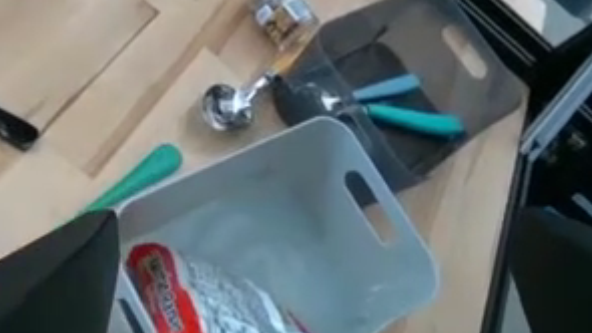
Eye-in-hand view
[request] Given pixel <548, 265> and pixel <217, 91>, return the one closer to the camera.
[reply] Pixel <548, 265>
[request] Distance, pixel <139, 249> to pixel <129, 5> in centimeters?
[reply] 20.0 cm
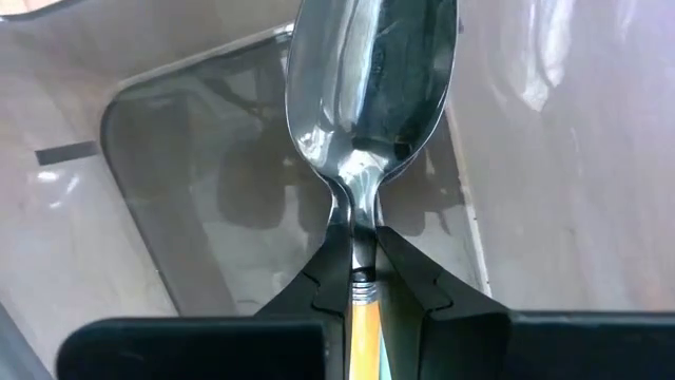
[request] Given pixel <417, 201> and pixel <594, 329>, return the one closer to the camera.
[reply] Pixel <594, 329>
[request] Distance, pixel <387, 93> to pixel <417, 201> in centimeters?
[reply] 4.4 cm
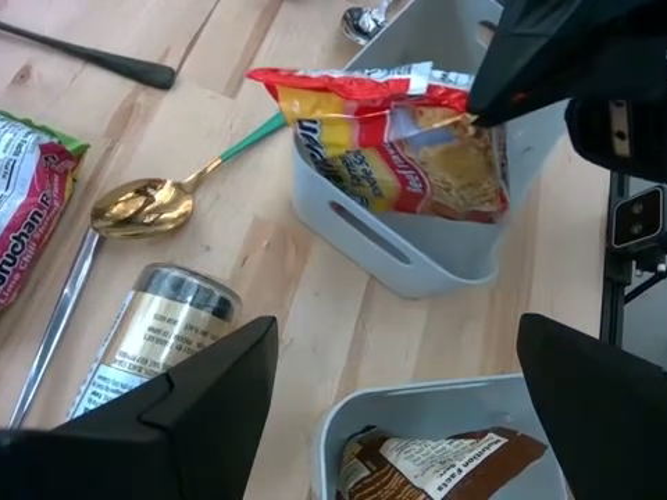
[request] Given pixel <263, 140> and pixel <56, 204>, return the one closer to the camera.
[reply] Pixel <56, 204>
[request] Distance, pixel <134, 52> to pixel <263, 140> in centimeters?
[reply] 11.1 cm
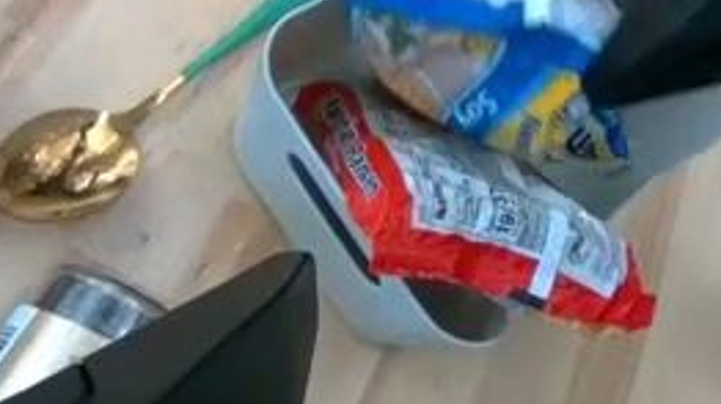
[request] Given pixel <271, 234> and pixel <301, 300>, return the one closer to the camera.
[reply] Pixel <301, 300>
[request] Distance, pixel <425, 314> to pixel <375, 89> in centimeters?
[reply] 10.5 cm
